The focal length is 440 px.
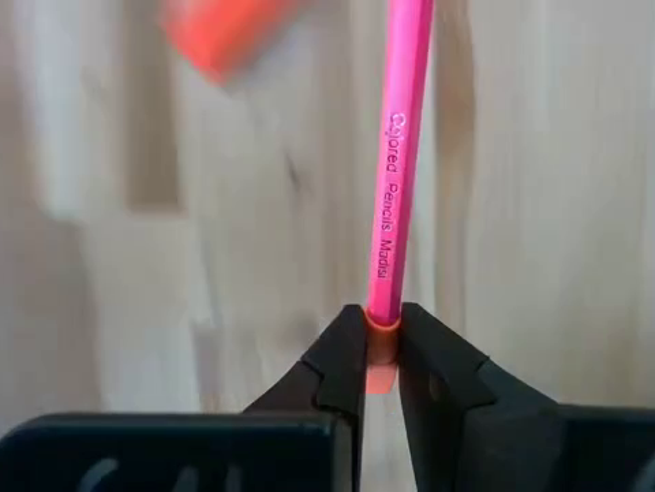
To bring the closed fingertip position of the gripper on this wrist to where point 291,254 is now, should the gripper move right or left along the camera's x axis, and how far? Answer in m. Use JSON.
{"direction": "left", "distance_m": 0.027}

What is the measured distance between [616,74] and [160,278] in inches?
7.32

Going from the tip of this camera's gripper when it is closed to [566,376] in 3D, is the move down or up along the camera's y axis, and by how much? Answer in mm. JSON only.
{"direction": "down", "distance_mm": 34}

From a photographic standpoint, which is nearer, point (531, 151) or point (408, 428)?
point (408, 428)

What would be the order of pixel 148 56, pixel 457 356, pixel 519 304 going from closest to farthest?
pixel 457 356
pixel 148 56
pixel 519 304

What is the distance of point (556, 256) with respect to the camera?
0.171 m

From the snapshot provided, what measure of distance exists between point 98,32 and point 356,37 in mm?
83

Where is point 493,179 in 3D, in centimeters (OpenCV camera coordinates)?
(6.3, -2.5, 16.4)

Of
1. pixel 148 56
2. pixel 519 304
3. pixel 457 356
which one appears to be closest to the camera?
pixel 457 356

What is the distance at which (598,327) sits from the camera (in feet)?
0.583

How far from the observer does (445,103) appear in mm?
159

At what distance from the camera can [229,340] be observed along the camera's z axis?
0.525ft

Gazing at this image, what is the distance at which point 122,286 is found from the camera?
153 mm

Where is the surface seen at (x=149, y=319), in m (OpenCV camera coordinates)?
(-0.062, 0.025, 0.156)

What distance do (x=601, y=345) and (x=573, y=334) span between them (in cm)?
1.4

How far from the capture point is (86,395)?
156 millimetres

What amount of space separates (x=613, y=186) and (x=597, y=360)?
72 millimetres

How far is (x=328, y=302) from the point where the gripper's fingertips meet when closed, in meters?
0.055

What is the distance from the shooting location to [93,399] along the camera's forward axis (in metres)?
0.157

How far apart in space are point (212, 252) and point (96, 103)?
60 mm

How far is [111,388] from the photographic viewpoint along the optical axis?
15.7 centimetres

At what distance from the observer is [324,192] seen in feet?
0.517

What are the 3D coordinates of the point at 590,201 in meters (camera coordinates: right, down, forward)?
(0.104, -0.018, 0.170)

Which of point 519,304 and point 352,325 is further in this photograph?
point 519,304

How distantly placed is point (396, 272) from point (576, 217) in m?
0.116

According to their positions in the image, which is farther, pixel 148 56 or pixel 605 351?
pixel 605 351

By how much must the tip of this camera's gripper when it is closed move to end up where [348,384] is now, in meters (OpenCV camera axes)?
(-0.011, 0.001, -0.042)
